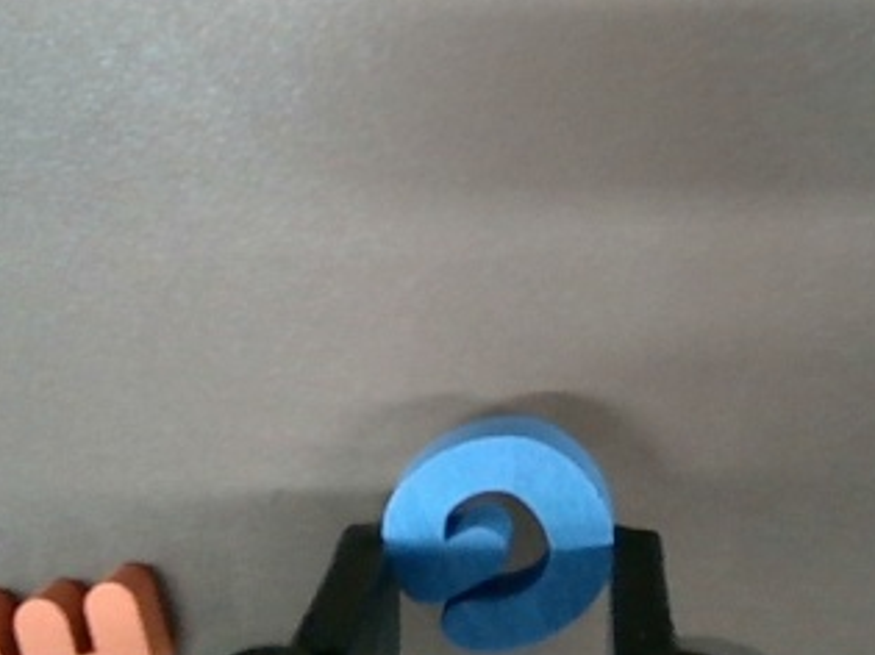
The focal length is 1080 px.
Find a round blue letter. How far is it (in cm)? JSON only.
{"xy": [495, 531], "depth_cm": 14.8}
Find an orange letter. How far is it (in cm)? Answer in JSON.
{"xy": [62, 639], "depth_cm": 16.4}
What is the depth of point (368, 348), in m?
0.17
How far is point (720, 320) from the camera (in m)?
0.17
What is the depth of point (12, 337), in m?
0.17
